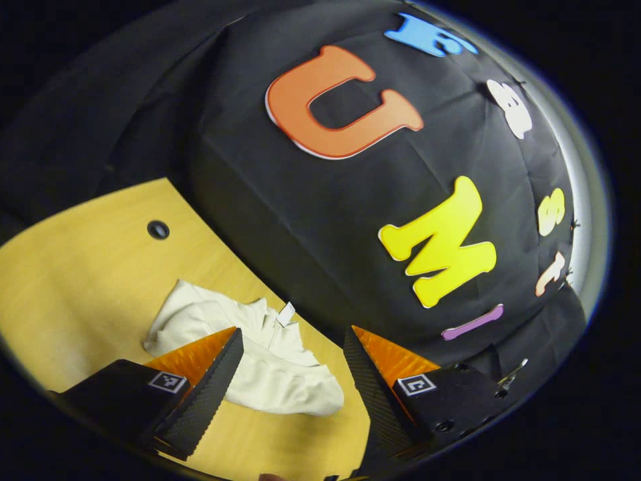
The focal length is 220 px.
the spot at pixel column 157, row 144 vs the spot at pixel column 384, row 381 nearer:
The spot at pixel column 384, row 381
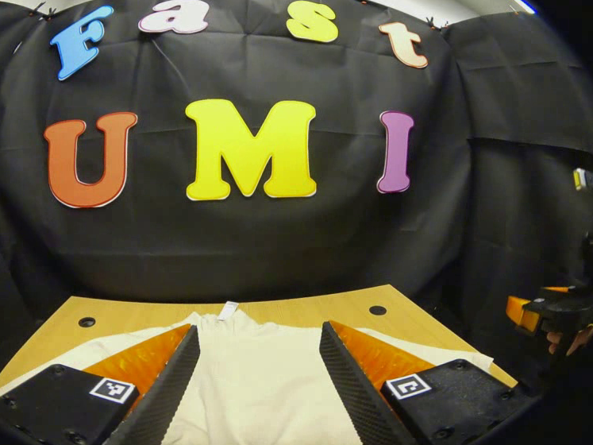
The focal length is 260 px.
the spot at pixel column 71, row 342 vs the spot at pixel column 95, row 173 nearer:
The spot at pixel column 71, row 342
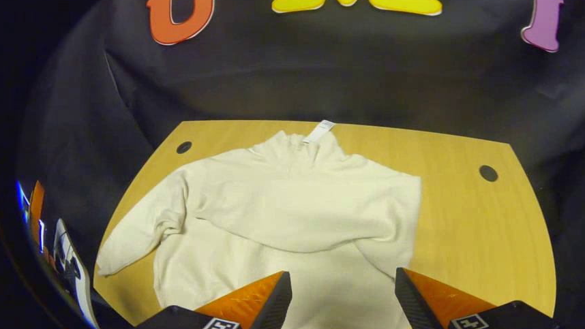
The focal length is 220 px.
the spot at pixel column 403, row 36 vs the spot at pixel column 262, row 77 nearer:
The spot at pixel column 403, row 36
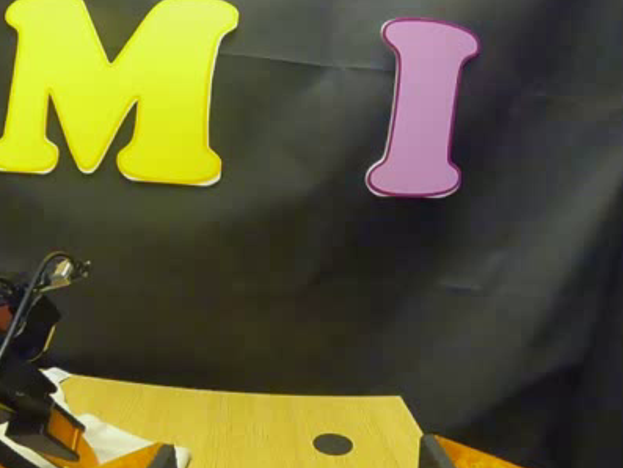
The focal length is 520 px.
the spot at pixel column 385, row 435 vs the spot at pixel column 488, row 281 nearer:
The spot at pixel column 385, row 435
